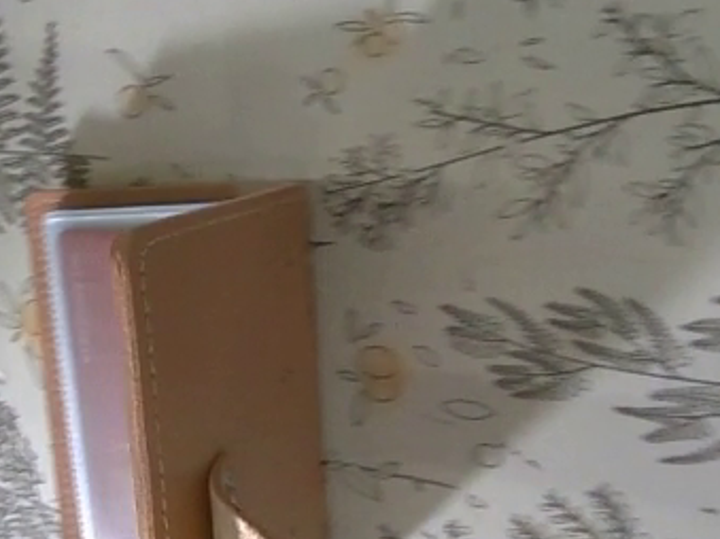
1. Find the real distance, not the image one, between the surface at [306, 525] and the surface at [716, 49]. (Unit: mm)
approx 129 millimetres
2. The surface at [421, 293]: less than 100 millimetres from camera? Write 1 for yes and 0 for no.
0
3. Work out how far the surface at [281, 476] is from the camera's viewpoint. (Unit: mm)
Estimated at 168 millimetres.
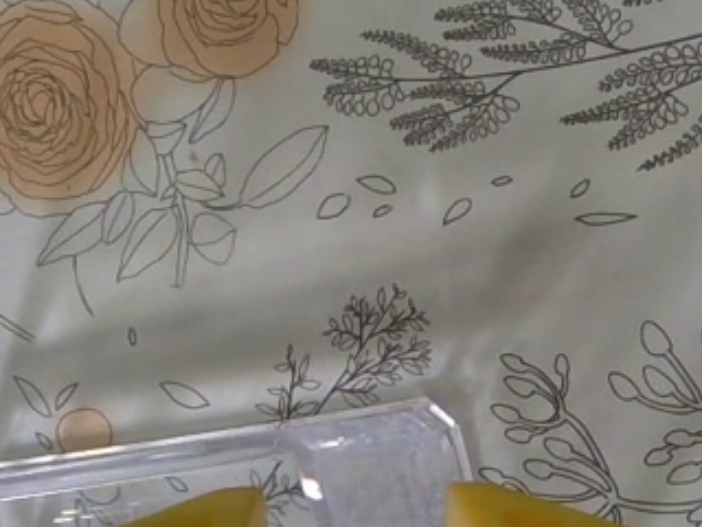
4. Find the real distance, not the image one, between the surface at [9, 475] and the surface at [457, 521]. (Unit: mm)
approx 125 millimetres
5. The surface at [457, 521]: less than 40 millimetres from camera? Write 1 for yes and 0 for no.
0
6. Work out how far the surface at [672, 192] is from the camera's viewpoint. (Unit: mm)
Estimated at 135 millimetres.
